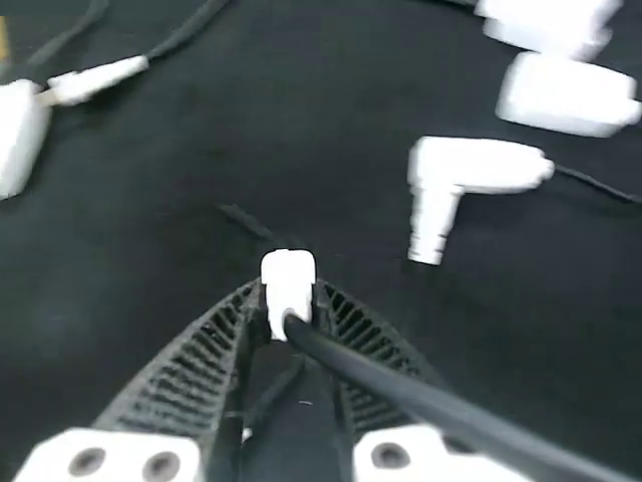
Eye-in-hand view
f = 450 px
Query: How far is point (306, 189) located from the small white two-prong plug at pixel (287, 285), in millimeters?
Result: 112 millimeters
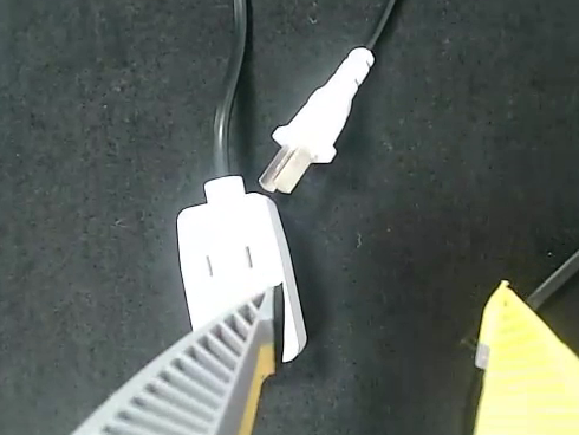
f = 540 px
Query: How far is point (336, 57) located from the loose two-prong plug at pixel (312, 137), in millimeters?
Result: 36 millimeters
